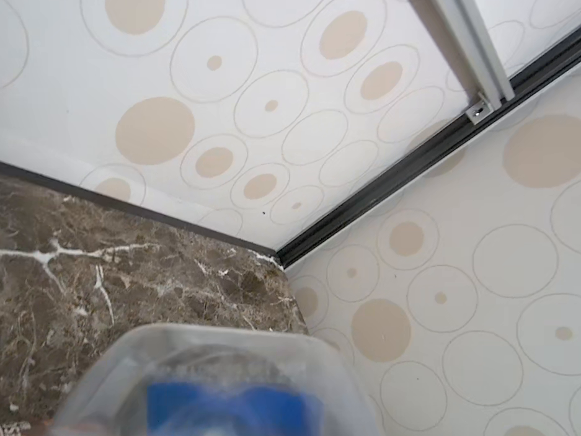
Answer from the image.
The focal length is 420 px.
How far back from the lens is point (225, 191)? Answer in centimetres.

About 67.9 centimeters from the camera.

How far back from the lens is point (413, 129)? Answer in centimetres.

Looks like 75.2 centimeters.

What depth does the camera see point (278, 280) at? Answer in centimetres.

77.9 centimeters from the camera.

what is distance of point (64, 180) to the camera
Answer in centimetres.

Estimated at 49.7 centimeters.

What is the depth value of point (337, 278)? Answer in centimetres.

Roughly 84.4 centimeters from the viewpoint.

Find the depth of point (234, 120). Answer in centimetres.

I'd estimate 56.9 centimeters.

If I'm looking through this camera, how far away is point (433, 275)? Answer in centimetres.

Approximately 75.7 centimeters.

